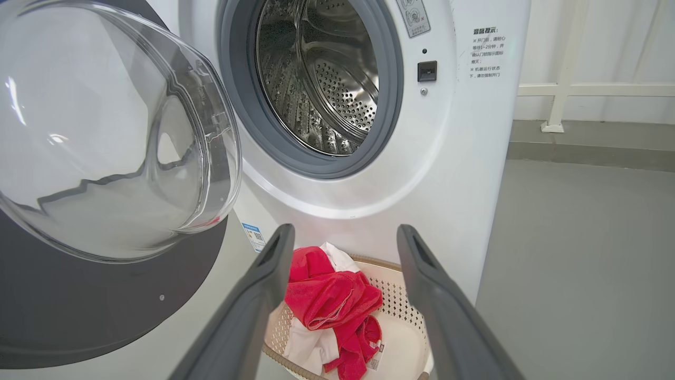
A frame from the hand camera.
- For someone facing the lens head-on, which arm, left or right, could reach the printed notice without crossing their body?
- Left.
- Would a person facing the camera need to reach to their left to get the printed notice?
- Yes.
